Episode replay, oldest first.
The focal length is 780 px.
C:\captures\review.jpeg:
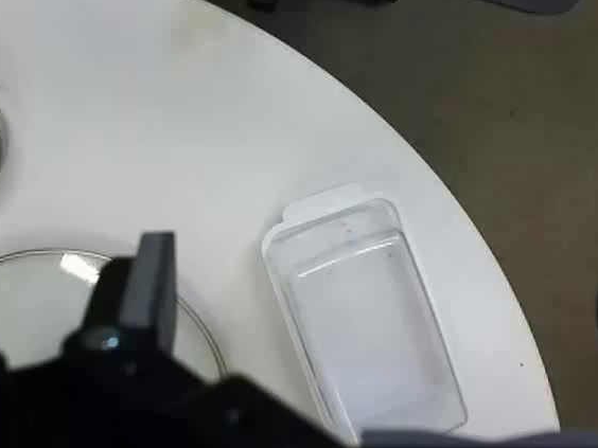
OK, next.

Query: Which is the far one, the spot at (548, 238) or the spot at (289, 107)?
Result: the spot at (548, 238)
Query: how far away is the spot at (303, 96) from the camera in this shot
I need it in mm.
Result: around 527 millimetres
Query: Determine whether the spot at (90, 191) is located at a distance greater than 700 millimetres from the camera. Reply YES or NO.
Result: NO
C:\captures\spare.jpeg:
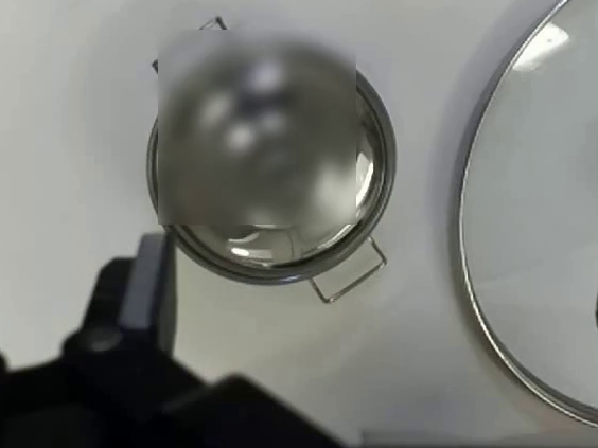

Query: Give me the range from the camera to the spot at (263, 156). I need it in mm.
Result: around 294 millimetres
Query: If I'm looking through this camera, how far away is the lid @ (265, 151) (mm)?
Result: around 294 millimetres
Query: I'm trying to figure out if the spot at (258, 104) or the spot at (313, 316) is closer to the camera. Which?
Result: the spot at (258, 104)
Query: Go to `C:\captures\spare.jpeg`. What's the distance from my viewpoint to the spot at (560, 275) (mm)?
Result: around 383 millimetres
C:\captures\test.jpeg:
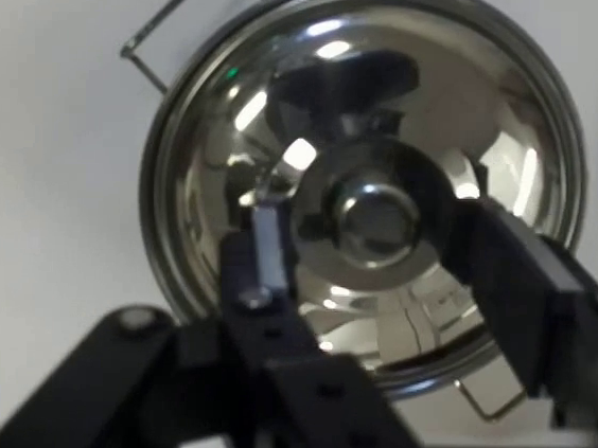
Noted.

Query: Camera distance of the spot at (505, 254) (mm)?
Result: around 156 millimetres
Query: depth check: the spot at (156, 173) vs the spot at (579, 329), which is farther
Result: the spot at (156, 173)
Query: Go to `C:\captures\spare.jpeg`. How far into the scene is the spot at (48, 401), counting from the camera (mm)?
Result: around 108 millimetres
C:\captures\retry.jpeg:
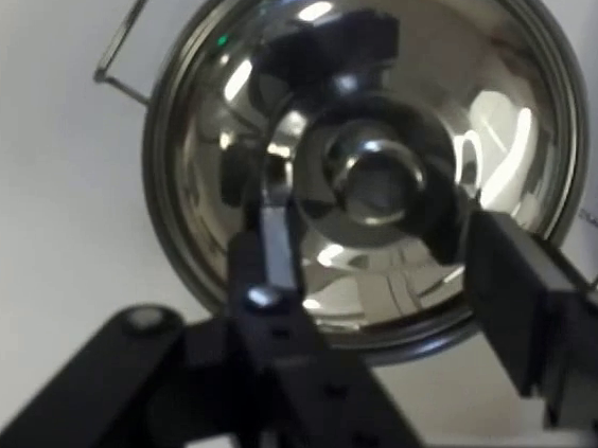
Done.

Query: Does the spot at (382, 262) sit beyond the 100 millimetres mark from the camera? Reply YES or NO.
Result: YES
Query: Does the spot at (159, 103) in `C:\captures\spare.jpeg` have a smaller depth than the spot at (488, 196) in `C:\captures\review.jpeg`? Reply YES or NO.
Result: YES
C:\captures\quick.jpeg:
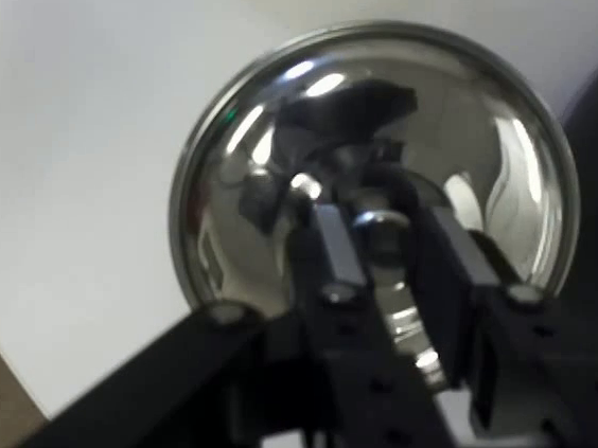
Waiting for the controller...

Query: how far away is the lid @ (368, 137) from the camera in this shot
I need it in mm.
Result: around 188 millimetres
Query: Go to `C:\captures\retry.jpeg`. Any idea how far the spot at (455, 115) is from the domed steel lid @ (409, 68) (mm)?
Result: around 16 millimetres
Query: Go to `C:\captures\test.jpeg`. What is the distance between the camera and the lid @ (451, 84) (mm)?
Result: around 180 millimetres
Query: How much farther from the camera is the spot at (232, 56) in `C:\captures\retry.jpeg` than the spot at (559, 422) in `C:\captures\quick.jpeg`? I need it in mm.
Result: 73 millimetres
